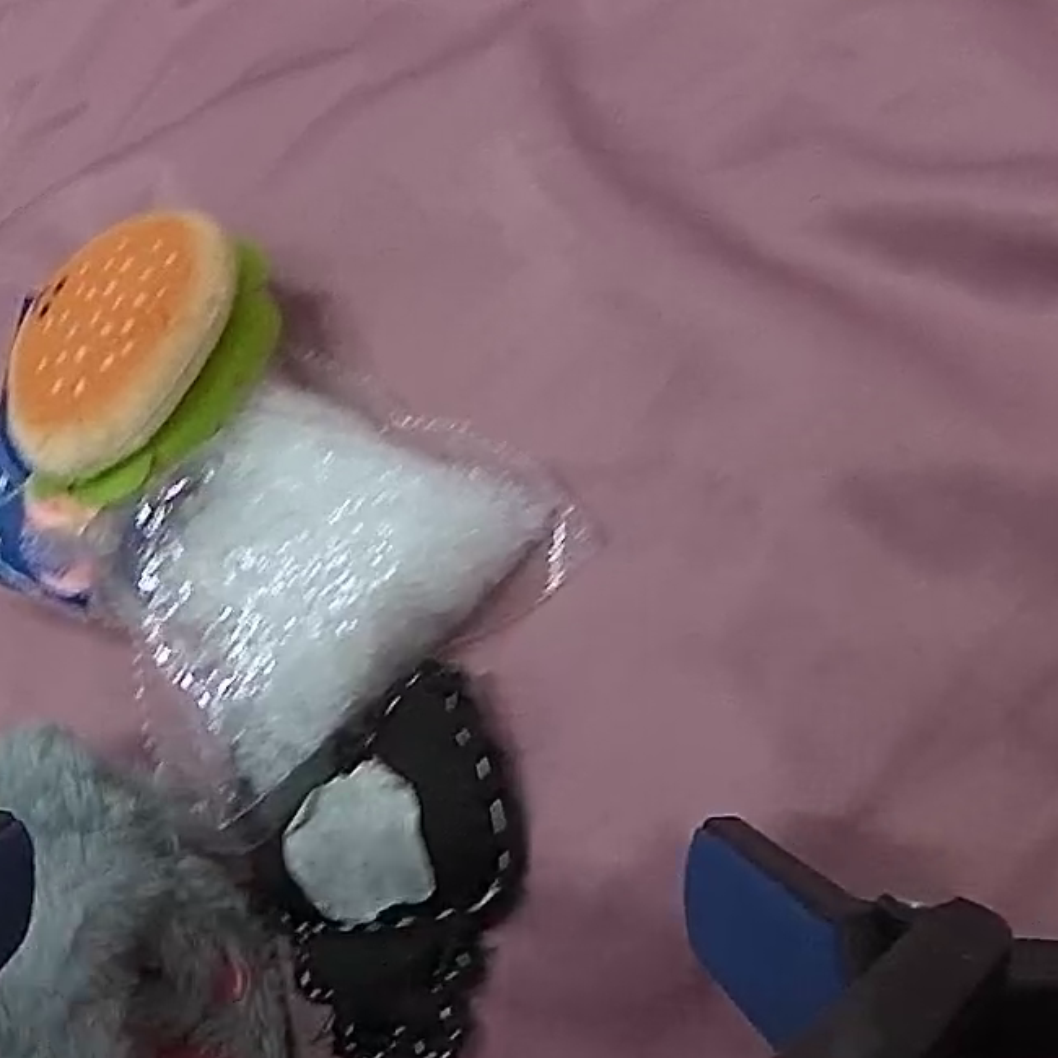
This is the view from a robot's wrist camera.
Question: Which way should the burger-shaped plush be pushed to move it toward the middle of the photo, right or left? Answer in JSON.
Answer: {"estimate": "right"}

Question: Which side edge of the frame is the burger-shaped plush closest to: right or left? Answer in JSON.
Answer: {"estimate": "left"}

